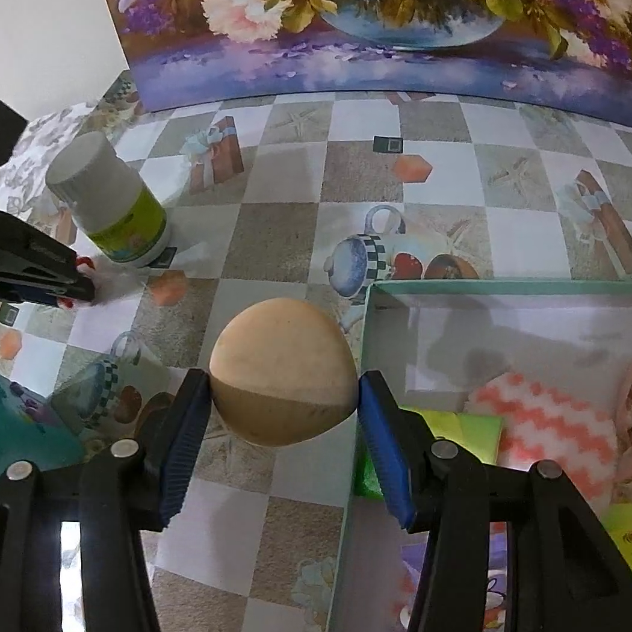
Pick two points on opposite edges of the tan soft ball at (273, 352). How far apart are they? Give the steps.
Real span: about 4.8 cm
Endpoints: (257, 303), (303, 440)
Apparent span = sqrt((303 - 257)^2 + (440 - 303)^2) = 145 px
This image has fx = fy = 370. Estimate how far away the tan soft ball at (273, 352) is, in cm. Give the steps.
Depth = focal length * real span / apparent span = 370 * 4.8 / 145 = 12.2 cm
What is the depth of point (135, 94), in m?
0.433
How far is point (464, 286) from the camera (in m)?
0.186
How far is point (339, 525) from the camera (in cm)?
16.5
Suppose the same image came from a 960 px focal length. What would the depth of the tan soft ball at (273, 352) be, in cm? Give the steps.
Depth = focal length * real span / apparent span = 960 * 4.8 / 145 = 31.8 cm
